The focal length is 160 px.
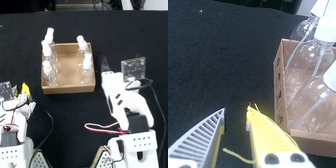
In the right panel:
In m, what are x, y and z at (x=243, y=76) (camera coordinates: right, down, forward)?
(-0.014, -0.012, 0.265)

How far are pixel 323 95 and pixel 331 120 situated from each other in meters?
0.035

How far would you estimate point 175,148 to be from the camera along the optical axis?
0.259 ft

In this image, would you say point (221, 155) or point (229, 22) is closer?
point (221, 155)

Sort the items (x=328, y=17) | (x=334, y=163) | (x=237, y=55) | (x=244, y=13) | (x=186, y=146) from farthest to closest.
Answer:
(x=244, y=13) > (x=237, y=55) > (x=334, y=163) > (x=328, y=17) > (x=186, y=146)

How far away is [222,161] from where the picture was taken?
0.600 feet

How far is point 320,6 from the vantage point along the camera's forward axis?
0.180 m

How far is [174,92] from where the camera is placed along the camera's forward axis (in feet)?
0.745

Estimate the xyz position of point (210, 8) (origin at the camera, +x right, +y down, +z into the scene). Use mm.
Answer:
(-101, -183, 381)

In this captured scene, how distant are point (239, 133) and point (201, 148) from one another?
5.02 inches

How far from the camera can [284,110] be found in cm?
18.1

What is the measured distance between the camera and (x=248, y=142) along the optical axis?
20.1 centimetres

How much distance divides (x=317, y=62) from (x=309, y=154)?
0.372 ft

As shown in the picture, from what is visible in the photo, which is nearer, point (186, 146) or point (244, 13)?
point (186, 146)

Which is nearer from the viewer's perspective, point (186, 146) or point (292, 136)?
point (186, 146)

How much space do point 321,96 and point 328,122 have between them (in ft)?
0.127

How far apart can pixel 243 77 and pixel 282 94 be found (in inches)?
3.25

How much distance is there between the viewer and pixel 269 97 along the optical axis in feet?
0.816

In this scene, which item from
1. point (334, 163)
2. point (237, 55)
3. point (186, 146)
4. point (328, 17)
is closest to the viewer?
point (186, 146)

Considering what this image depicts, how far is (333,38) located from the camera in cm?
15.6

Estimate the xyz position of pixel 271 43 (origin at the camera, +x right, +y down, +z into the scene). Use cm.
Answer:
(4.1, -8.4, 33.3)

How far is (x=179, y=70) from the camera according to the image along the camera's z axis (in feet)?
0.826

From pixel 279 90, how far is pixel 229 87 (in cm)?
7.8
